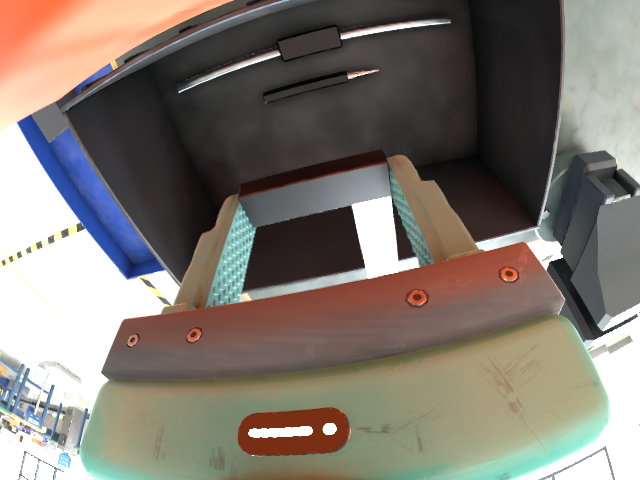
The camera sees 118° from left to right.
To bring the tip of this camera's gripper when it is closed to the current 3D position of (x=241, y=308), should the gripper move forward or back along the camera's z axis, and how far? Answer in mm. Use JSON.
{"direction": "back", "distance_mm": 82}

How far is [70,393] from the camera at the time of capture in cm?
344.3

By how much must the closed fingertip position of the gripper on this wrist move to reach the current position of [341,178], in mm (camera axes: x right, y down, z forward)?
(11, -3, -17)

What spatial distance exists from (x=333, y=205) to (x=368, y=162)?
0.03 meters

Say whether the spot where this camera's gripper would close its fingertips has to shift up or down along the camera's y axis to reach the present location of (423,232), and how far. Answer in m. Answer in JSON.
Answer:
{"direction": "down", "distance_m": 0.021}

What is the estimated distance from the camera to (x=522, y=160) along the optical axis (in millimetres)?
221

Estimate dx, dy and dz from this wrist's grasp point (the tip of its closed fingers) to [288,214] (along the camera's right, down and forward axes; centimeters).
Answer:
(-1.4, 1.2, -0.4)

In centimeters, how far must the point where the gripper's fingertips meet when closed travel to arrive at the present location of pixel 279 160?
18.4

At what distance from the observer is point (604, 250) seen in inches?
9.60

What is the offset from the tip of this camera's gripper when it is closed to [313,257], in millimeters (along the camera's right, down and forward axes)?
(-4, 39, 114)

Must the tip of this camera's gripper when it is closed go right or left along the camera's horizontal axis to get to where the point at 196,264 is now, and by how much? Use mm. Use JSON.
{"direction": "left", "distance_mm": 45}

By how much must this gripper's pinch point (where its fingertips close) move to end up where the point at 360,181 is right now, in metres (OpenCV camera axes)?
(0.019, -0.002, -0.015)

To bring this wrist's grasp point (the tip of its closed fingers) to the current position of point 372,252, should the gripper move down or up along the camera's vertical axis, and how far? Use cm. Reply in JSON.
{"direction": "down", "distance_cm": 3.1}

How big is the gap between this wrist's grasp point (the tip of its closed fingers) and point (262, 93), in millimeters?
174

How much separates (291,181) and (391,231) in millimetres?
63

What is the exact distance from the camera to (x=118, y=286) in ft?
5.27

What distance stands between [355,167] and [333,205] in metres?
0.02

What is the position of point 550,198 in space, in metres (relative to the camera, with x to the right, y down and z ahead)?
(0.305, -0.055, 0.329)

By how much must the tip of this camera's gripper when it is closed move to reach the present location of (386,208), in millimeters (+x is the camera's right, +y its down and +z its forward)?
(35, 8, 3)

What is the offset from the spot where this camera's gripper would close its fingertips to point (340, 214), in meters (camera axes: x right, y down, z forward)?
(0.021, -0.001, 0.148)
